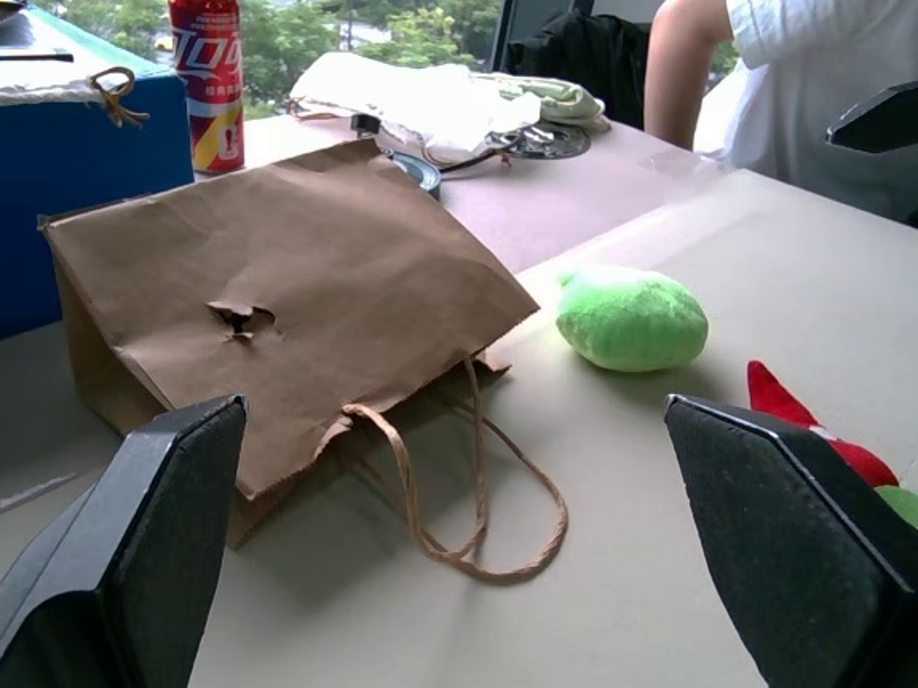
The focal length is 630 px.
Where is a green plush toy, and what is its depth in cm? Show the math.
Position in the image: (633, 320)
Endpoints: (559, 309), (706, 332)
Size in the image = sqrt((706 - 559)**2 + (332 - 309)**2) = 149 px
Actual size ~ 8.3 cm
Depth = focal length * actual size / size in the image = 630 * 8.3 / 149 = 35.1 cm
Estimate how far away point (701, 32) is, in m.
0.770
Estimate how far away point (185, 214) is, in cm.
28.0
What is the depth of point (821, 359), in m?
0.406
